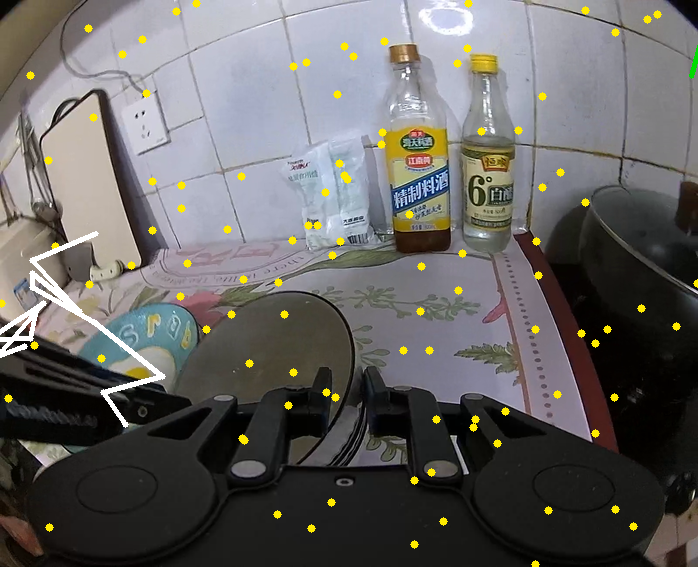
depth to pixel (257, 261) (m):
0.469
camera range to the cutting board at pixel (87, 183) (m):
0.454
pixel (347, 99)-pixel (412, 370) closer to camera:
pixel (412, 370)
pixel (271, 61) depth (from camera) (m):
0.332
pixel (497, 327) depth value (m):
0.292
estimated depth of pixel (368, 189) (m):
0.408
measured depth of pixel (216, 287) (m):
0.433
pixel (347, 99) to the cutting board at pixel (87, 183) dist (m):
0.516
